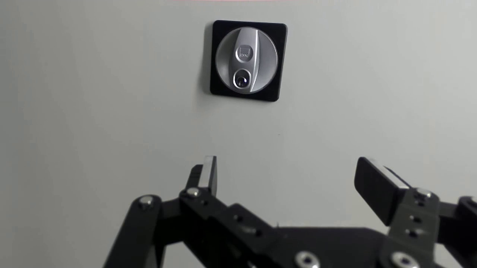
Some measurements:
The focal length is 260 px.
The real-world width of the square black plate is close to 92 mm.
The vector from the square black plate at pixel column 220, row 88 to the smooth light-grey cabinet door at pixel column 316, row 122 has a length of 132 mm.
